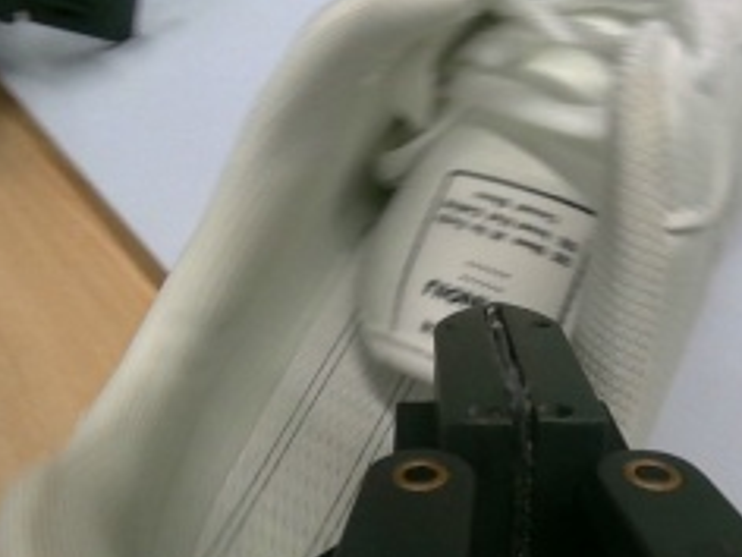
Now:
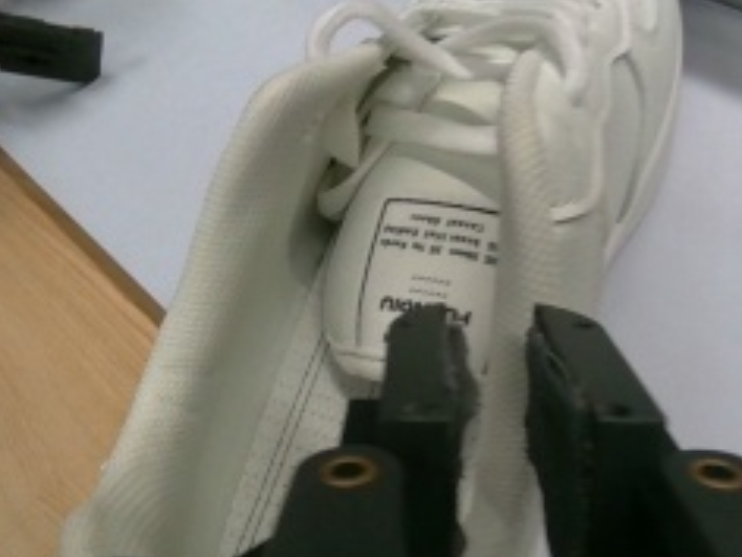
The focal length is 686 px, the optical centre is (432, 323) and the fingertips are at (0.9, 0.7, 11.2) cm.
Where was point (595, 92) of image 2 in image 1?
[726, 81]
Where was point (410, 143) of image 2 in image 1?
[490, 111]
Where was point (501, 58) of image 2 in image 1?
[611, 29]
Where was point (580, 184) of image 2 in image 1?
[699, 186]
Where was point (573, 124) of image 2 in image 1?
[700, 113]
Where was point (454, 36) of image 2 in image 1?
out of view
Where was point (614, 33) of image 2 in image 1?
out of view
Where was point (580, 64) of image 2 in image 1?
[714, 44]
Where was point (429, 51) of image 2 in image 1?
[531, 6]
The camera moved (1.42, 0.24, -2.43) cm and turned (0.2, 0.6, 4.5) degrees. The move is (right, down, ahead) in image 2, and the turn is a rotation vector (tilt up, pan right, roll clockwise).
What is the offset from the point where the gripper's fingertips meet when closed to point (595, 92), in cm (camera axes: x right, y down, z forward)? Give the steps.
Match in image 1: (726, 81)
Lens distortion: small
Corrected for the turn = (726, 81) rotated by (-0.2, -0.6, -4.5) degrees = (698, 63)
Parallax in x = 698 - 595 = 103 px
Pixels from centre = 698 - 432 = 266 px
Depth = (focal length * move right - pixels from centre * move ahead) / parallax = (686 * 1.42 - 266 * (-2.43)) / 103 = (974.12 - (-646.38)) / 103 = 1620.5 / 103 = 15.7 cm
Right of the camera = (x - centre x) * depth / focal length = (595 - 432) * 15.7 / 686 = 3.7 cm
Down from the camera = (y - centre y) * depth / focal length = (92 - 323) * 15.7 / 686 = -5.3 cm
Offset = (right, down, depth) - fingertips = (3.7, -5.3, 15.7) - (0.9, 0.7, 11.2) = (2.8, -6.0, 4.5) cm
Between the fingers? no
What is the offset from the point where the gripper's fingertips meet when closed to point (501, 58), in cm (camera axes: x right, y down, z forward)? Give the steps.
Match in image 1: (611, 29)
Lens distortion: small
Corrected for the turn = (611, 29) rotated by (-0.2, -0.6, -4.5) degrees = (580, 20)
Parallax in x = 580 - 501 = 79 px
Pixels from centre = 580 - 432 = 148 px
Depth = (focal length * move right - pixels from centre * move ahead) / parallax = (686 * 1.42 - 148 * (-2.43)) / 79 = (974.12 - (-359.64)) / 79 = 1333.76 / 79 = 16.9 cm
Right of the camera = (x - centre x) * depth / focal length = (501 - 432) * 16.9 / 686 = 1.7 cm
Down from the camera = (y - centre y) * depth / focal length = (58 - 323) * 16.9 / 686 = -6.5 cm
Offset = (right, down, depth) - fingertips = (1.7, -6.5, 16.9) - (0.9, 0.7, 11.2) = (0.8, -7.2, 5.7) cm
Between the fingers? no
